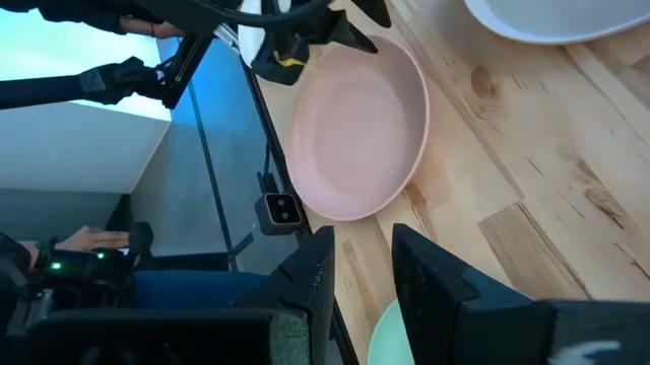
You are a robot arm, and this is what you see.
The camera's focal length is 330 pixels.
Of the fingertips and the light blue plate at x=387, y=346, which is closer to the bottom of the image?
The light blue plate at x=387, y=346.

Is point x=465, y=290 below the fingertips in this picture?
Yes.

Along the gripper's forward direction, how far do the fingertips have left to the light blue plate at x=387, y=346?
Around 5.4 inches.

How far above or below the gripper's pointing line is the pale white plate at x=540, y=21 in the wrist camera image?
3.3 inches up.

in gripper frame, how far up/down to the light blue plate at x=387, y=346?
7.7 inches down.

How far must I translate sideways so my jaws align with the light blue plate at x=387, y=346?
1.7 inches to the right.

